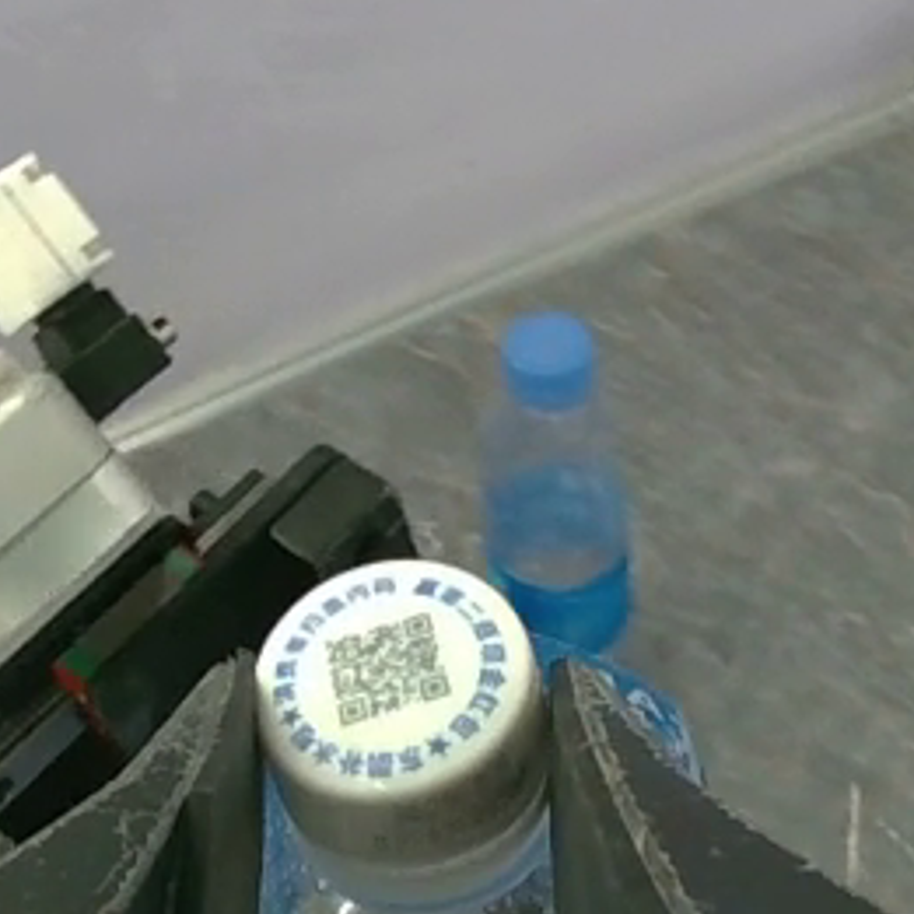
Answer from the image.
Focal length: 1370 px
If x runs from the photo's left edge rightward, is the white cap at (404, 712)'s x minus the blue cap at (551, 344)'s x positive?
Answer: No.
Of the two ends of the x-interval covering the white cap at (404, 712) and the blue cap at (551, 344), which, right or left, is set by the blue cap at (551, 344)?
Answer: Right.
